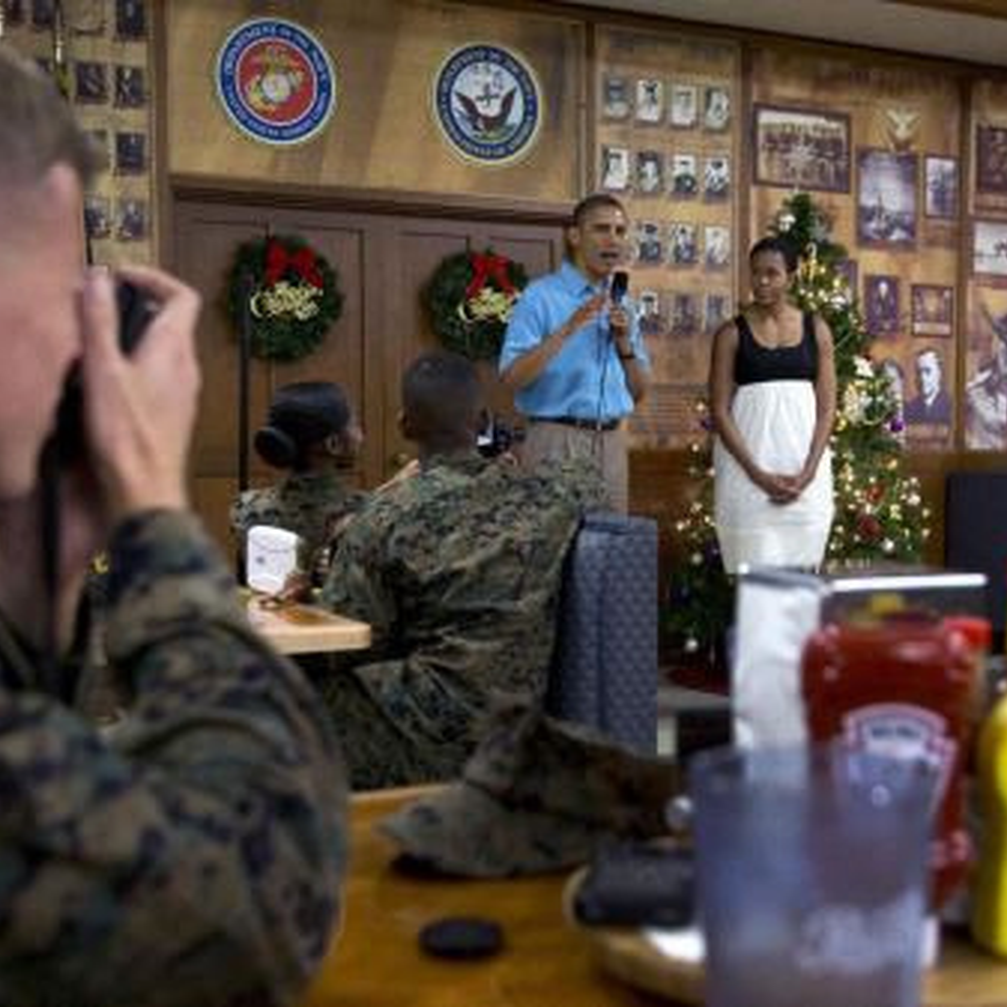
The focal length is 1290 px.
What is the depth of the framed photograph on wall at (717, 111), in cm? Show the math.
Endpoints: (718, 87), (717, 131)
Physical size ~ 25.7 cm
Size in the image = sqrt((718 - 717)**2 + (131 - 87)**2) = 44 px
Depth = focal length * physical size / size in the image = 1290 * 25.7 / 44 = 753.5 cm
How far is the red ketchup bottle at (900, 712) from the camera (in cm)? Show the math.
Endpoints: (931, 617), (931, 912)
Physical size ~ 16.4 cm
Size in the image = 912 - 617 = 295 px
Depth = focal length * physical size / size in the image = 1290 * 16.4 / 295 = 71.7 cm
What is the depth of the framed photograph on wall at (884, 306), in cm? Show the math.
Endpoints: (881, 275), (882, 337)
Physical size ~ 38.9 cm
Size in the image = sqrt((882 - 881)**2 + (337 - 275)**2) = 62 px
Depth = focal length * physical size / size in the image = 1290 * 38.9 / 62 = 809.4 cm
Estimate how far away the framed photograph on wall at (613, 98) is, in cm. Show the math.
Endpoints: (616, 76), (614, 121)
Physical size ~ 25.7 cm
Size in the image = sqrt((616 - 614)**2 + (121 - 76)**2) = 45 px
Depth = focal length * physical size / size in the image = 1290 * 25.7 / 45 = 736.7 cm
